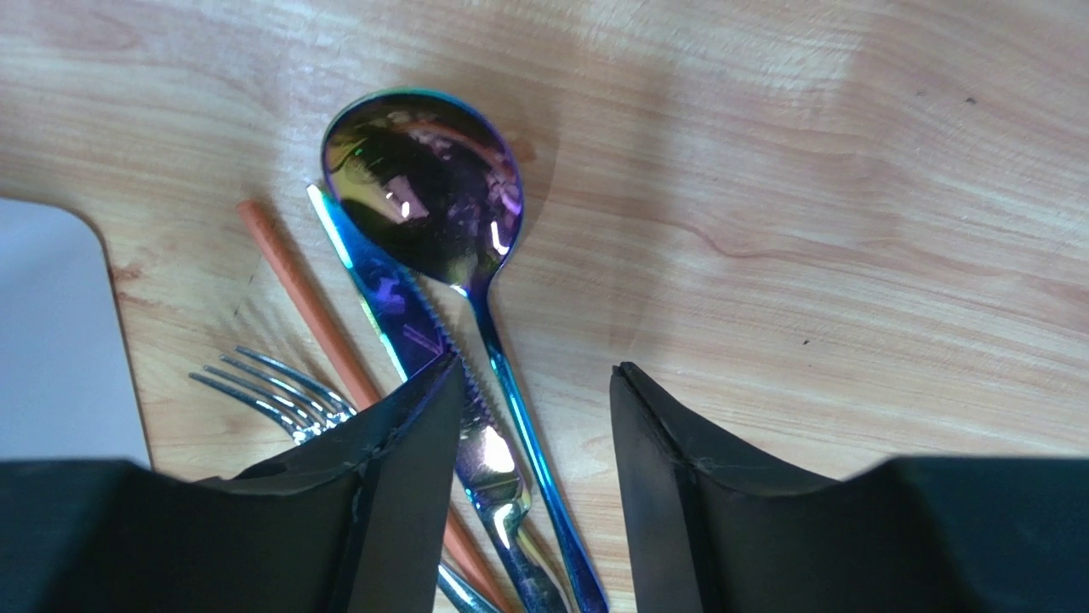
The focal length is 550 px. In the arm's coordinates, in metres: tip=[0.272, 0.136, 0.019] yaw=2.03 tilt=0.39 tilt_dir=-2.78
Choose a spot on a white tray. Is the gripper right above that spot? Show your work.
White tray: at (58, 333)
Where the gripper would land: (534, 354)
Gap right in the picture ≈ -0.109 m
Gap up in the picture ≈ 0.023 m
Picture right, in the arm's axes = (cos(yaw), sin(yaw)) = (cos(2.03), sin(2.03)) = (-0.443, 0.896)
Picture up, in the arm's axes = (-sin(yaw), cos(yaw)) = (-0.896, -0.443)
Move = gap right × picture right + gap up × picture up = -0.109 × (-0.443, 0.896) + 0.023 × (-0.896, -0.443) = (0.028, -0.108) m
Target = tip + move = (0.272, 0.136) + (0.028, -0.108) = (0.300, 0.028) m
Length of the move = √(0.028² + (-0.108)²) = 0.112 m
Lined up (within 0.02 m)? 0.112 ≥ 0.02, so no
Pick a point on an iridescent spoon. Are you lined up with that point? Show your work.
Iridescent spoon: at (429, 186)
Where the gripper would land: (534, 354)
Gap right in the picture ≈ -0.022 m
Gap up in the picture ≈ 0.053 m
Picture right, in the arm's axes = (cos(yaw), sin(yaw)) = (cos(2.03), sin(2.03)) = (-0.443, 0.896)
Picture up, in the arm's axes = (-sin(yaw), cos(yaw)) = (-0.896, -0.443)
Move = gap right × picture right + gap up × picture up = -0.022 × (-0.443, 0.896) + 0.053 × (-0.896, -0.443) = (-0.038, -0.043) m
Target = tip + move = (0.272, 0.136) + (-0.038, -0.043) = (0.234, 0.093) m
Length of the move = √((-0.038)² + (-0.043)²) = 0.057 m
Lined up (within 0.02 m)? 0.057 ≥ 0.02, so no
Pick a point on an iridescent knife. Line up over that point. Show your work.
Iridescent knife: at (408, 319)
Where the gripper would land: (534, 354)
Gap right in the picture ≈ -0.033 m
Gap up in the picture ≈ 0.015 m
Picture right, in the arm's axes = (cos(yaw), sin(yaw)) = (cos(2.03), sin(2.03)) = (-0.443, 0.896)
Picture up, in the arm's axes = (-sin(yaw), cos(yaw)) = (-0.896, -0.443)
Move = gap right × picture right + gap up × picture up = -0.033 × (-0.443, 0.896) + 0.015 × (-0.896, -0.443) = (0.001, -0.036) m
Target = tip + move = (0.272, 0.136) + (0.001, -0.036) = (0.273, 0.100) m
Length of the move = √(0.001² + (-0.036)²) = 0.036 m
Lined up already (within 0.02 m)? 0.036 ≥ 0.02, so no
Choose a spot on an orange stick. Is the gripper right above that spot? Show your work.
Orange stick: at (307, 300)
Where the gripper would land: (534, 354)
Gap right in the picture ≈ -0.058 m
Gap up in the picture ≈ 0.020 m
Picture right, in the arm's axes = (cos(yaw), sin(yaw)) = (cos(2.03), sin(2.03)) = (-0.443, 0.896)
Picture up, in the arm's axes = (-sin(yaw), cos(yaw)) = (-0.896, -0.443)
Move = gap right × picture right + gap up × picture up = -0.058 × (-0.443, 0.896) + 0.020 × (-0.896, -0.443) = (0.008, -0.061) m
Target = tip + move = (0.272, 0.136) + (0.008, -0.061) = (0.280, 0.075) m
Length of the move = √(0.008² + (-0.061)²) = 0.062 m
Lined up (within 0.02 m)? 0.062 ≥ 0.02, so no
